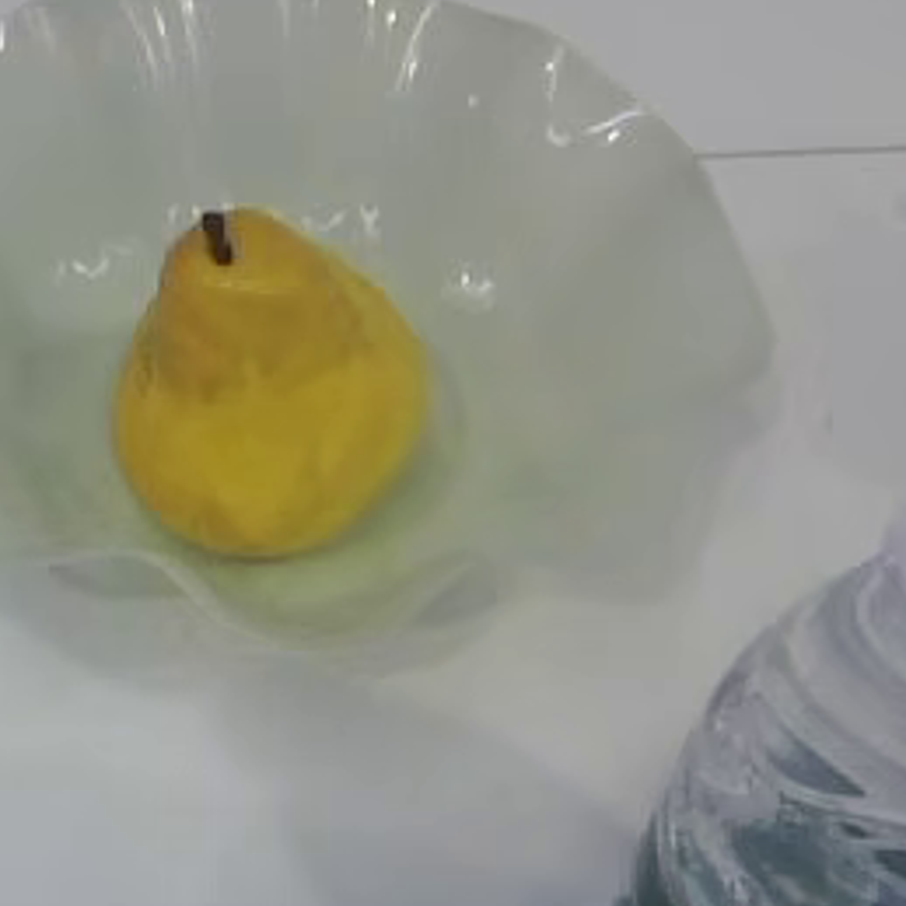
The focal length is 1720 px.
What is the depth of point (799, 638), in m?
0.25
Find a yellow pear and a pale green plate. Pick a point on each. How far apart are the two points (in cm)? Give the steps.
Yellow pear: at (271, 400), depth ~ 36.6 cm
Pale green plate: at (435, 138), depth ~ 45.5 cm
Difference in the image plane ~ 9.1 cm
Depth difference = 45.5 - 36.6 = 8.9 cm
Straight-line distance = sqrt(difference in the image plane**2 + depth difference**2) = sqrt(9.1**2 + 8.9**2) = 12.7 cm
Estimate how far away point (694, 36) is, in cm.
54.9
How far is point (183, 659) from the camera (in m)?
0.40
